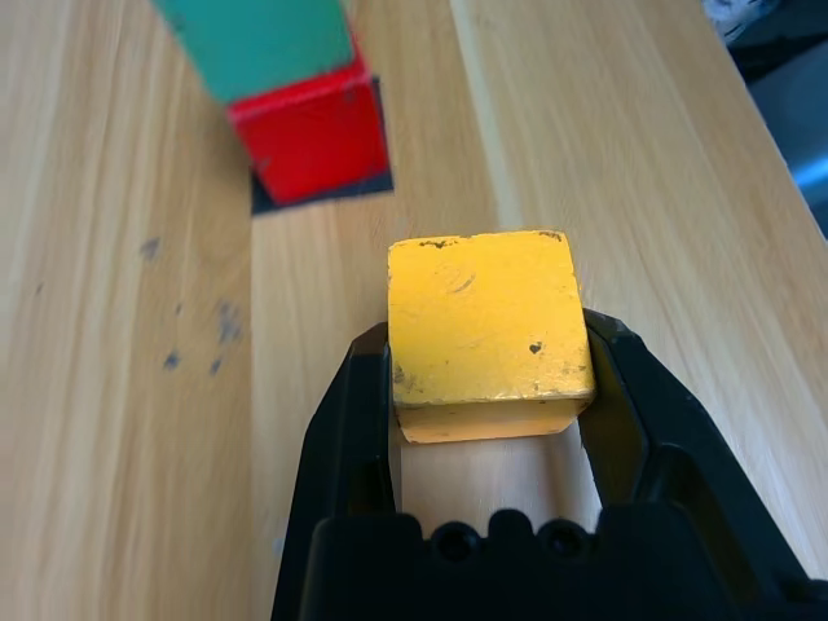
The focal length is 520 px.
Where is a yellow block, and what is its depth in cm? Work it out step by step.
Location: (487, 333)
Edge pixels: (388, 343), (585, 328)
Span in pixels = √((585 - 388)² + (343 - 328)²) = 198 px
Actual span ≈ 4.1 cm
Depth = focal length × actual span / span in pixels = 520 × 4.1 / 198 = 10.8 cm
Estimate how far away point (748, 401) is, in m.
0.14
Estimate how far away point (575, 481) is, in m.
0.14
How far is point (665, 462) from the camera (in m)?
0.08
